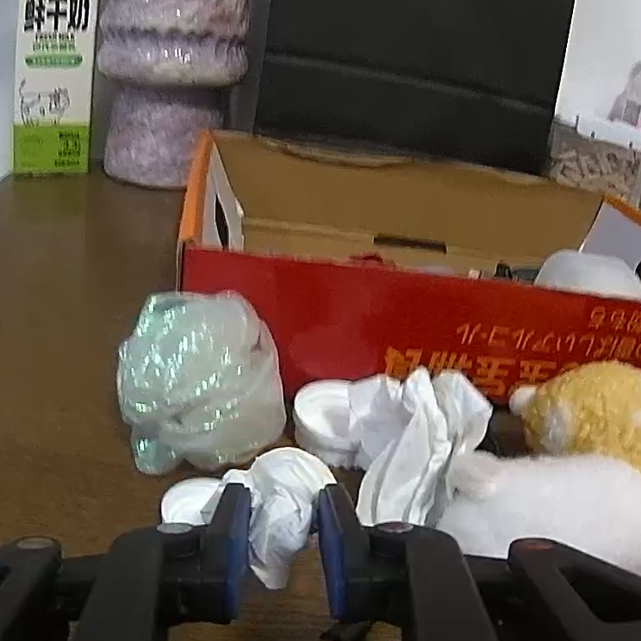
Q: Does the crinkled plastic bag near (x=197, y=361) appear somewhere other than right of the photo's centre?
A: yes
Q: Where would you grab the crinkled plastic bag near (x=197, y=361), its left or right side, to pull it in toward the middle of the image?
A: right
